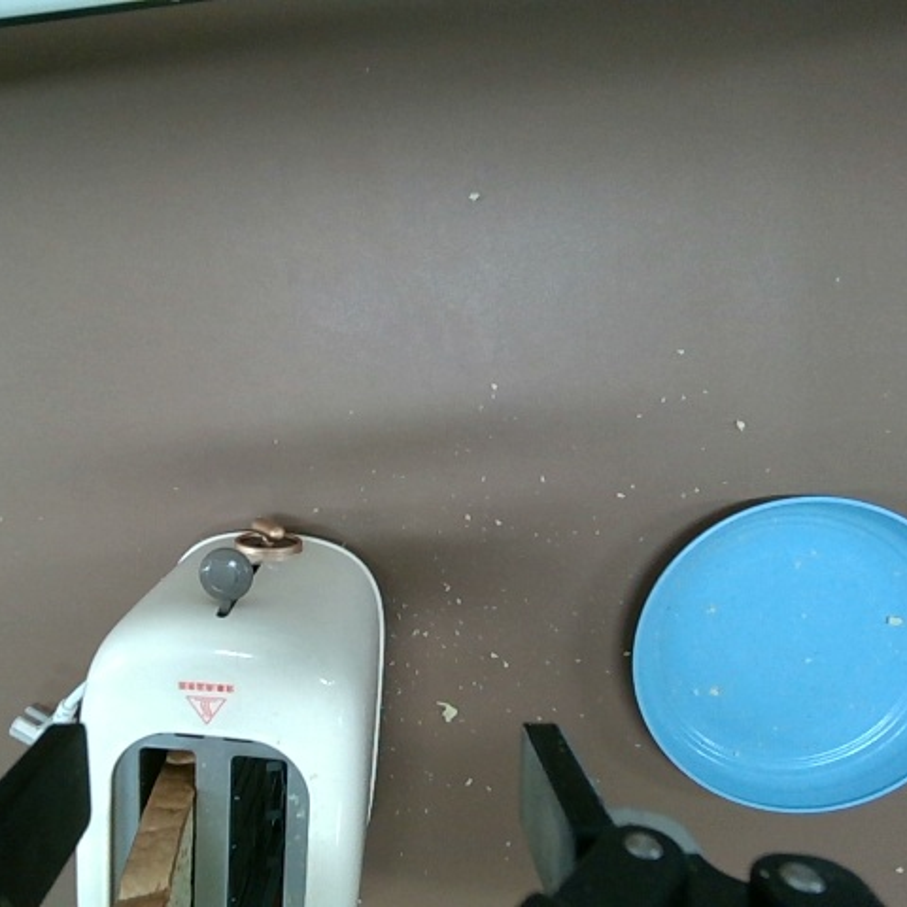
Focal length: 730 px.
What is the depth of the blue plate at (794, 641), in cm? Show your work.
Actual size ≈ 19.5 cm
Edges: (792, 499), (792, 811)
Size in pixels = 811 - 499 = 312 px
Distance from the camera = focal length × actual size / size in pixels = 730 × 19.5 / 312 = 45.6 cm
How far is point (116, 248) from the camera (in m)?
0.449
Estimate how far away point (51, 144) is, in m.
0.442
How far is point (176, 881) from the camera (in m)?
0.296
